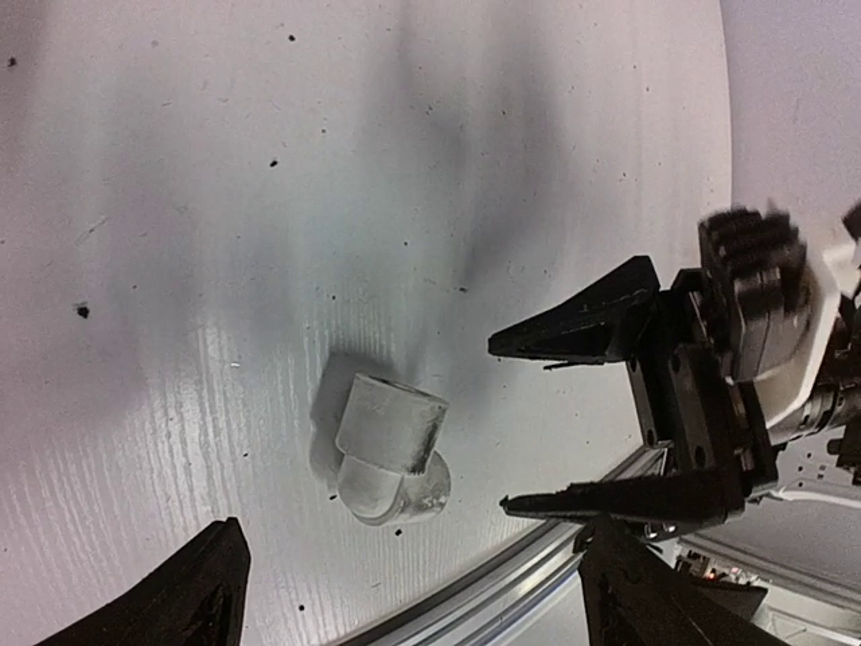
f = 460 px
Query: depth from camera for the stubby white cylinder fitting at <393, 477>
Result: About 0.157 metres.
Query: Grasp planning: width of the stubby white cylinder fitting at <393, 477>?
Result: About 0.034 metres.
